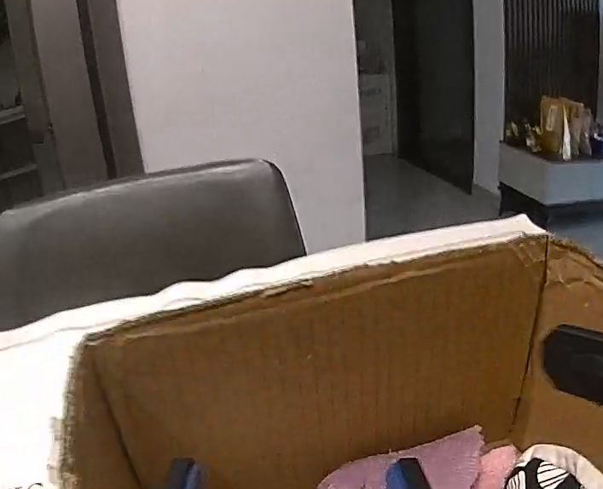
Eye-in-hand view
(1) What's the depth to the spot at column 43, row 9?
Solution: 120.5 cm
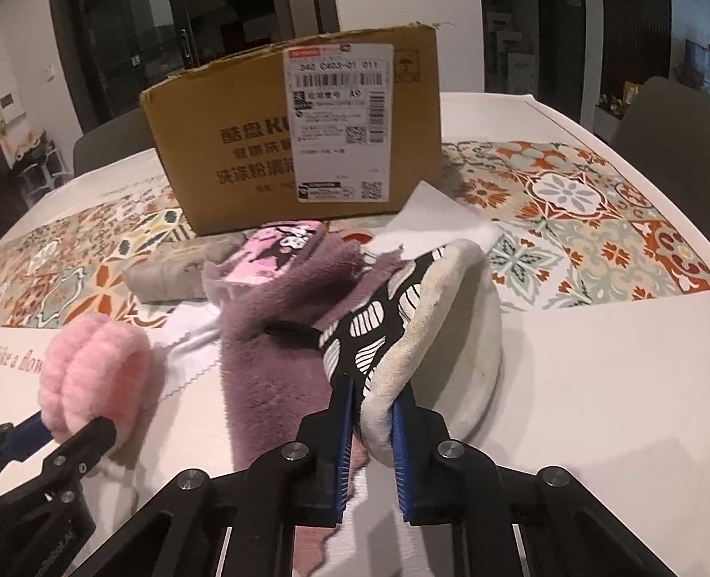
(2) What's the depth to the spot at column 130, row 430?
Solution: 15.4 cm
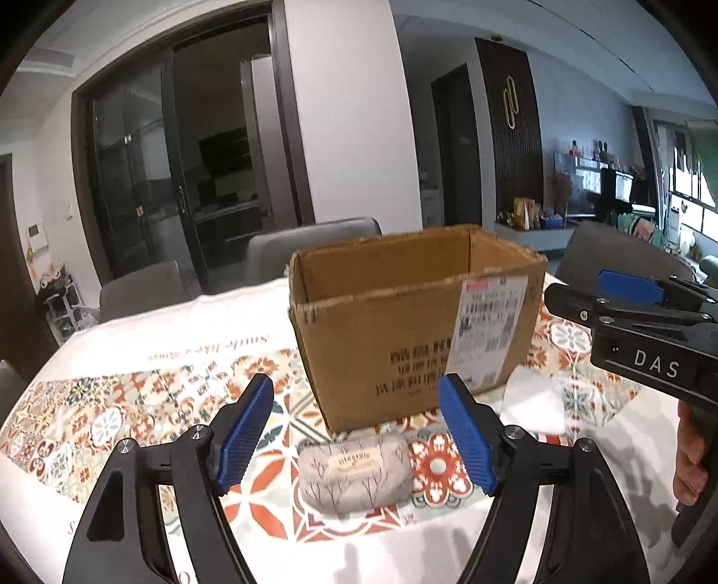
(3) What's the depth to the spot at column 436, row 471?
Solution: 20.7 cm
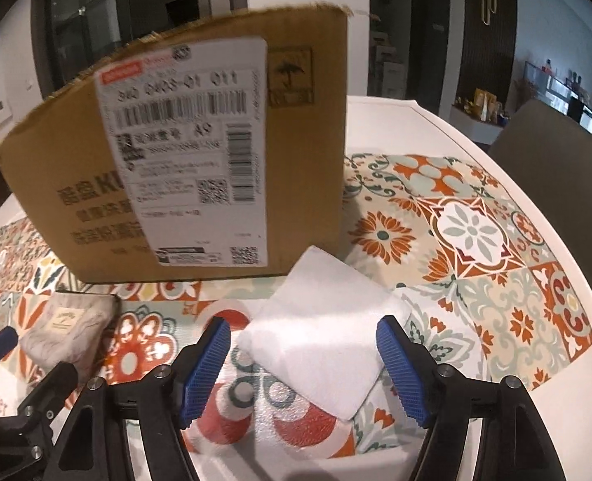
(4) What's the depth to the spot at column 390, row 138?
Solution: 32.4 cm
